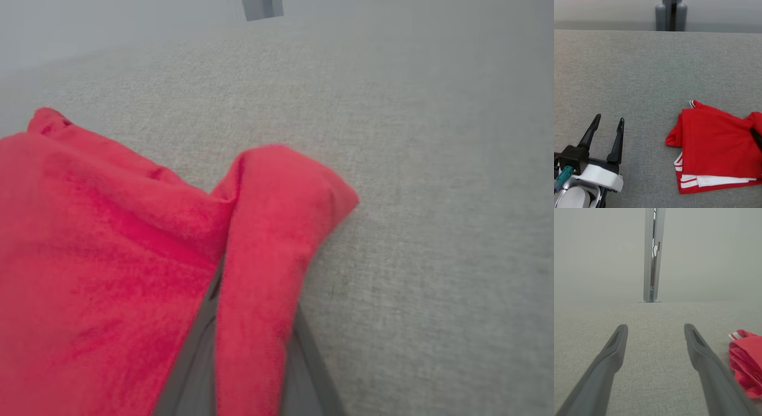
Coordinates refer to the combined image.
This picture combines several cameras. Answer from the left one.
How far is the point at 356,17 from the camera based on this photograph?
0.732 feet

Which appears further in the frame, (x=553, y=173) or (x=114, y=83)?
(x=114, y=83)

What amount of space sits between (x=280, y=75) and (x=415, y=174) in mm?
110

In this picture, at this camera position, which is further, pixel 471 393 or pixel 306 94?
pixel 306 94

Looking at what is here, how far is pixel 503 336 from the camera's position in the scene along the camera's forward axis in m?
0.077

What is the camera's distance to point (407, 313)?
0.274ft

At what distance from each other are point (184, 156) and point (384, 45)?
5.42 inches

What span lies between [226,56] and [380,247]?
193 millimetres

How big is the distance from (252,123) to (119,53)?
9.45 inches

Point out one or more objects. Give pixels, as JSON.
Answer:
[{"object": "folded red garment", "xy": [77, 259]}]

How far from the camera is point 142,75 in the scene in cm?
23.3

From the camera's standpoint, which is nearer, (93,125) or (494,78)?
(494,78)

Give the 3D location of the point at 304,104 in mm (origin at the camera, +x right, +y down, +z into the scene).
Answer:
(14, -54, 157)

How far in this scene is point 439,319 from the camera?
0.081 m

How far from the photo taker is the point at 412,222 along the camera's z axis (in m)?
0.101

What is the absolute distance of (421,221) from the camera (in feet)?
0.332

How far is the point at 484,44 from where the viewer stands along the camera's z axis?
0.547 ft

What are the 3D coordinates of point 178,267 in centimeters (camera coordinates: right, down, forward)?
(-3.5, 2.1, 9.7)
